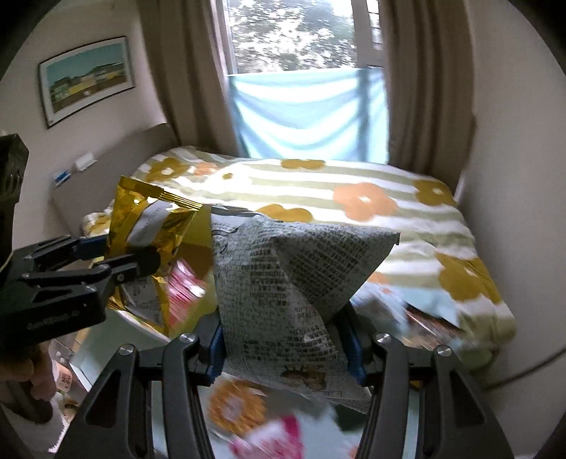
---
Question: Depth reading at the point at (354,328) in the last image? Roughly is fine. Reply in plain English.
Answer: I'd estimate 8 centimetres.

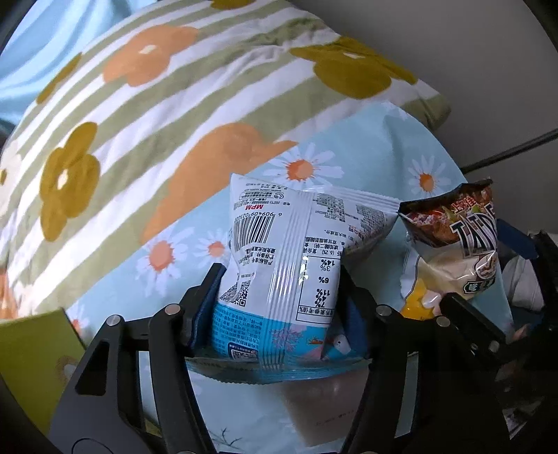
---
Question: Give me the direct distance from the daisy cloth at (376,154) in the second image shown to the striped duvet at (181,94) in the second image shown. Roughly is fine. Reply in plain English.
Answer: They're about 41 centimetres apart.

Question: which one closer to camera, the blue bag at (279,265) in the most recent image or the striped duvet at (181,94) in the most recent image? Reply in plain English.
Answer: The blue bag, I think.

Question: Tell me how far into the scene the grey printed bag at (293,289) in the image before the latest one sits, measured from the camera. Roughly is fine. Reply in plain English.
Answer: Maybe 8 centimetres.

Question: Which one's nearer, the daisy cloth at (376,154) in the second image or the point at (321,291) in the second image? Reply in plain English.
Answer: Should be the point at (321,291) in the second image.

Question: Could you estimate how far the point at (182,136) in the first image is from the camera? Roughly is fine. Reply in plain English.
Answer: The depth is 143 centimetres.

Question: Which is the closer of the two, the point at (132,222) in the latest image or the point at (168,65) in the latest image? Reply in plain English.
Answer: Looks like the point at (132,222) in the latest image.

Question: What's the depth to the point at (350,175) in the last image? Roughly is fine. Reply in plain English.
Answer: 17 centimetres, roughly.

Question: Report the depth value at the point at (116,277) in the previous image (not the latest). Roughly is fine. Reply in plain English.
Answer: The point at (116,277) in the previous image (not the latest) sits about 10 centimetres away.

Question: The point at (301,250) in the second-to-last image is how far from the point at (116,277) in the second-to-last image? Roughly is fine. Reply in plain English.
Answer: About 11 centimetres.

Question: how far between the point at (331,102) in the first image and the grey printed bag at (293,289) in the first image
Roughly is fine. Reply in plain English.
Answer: Around 146 centimetres, point to point.

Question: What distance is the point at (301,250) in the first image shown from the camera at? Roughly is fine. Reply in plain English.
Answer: It's 9 centimetres away.

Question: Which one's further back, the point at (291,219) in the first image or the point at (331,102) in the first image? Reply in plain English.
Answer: Probably the point at (331,102) in the first image.

